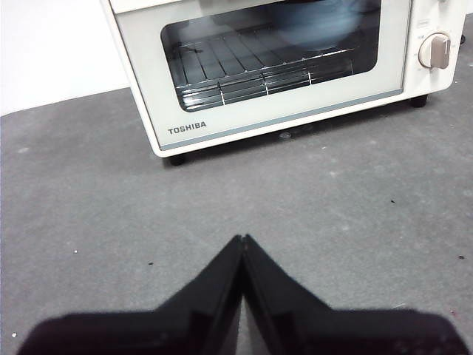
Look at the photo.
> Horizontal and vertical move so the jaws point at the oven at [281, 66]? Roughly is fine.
Right: 4 cm and up: 6 cm.
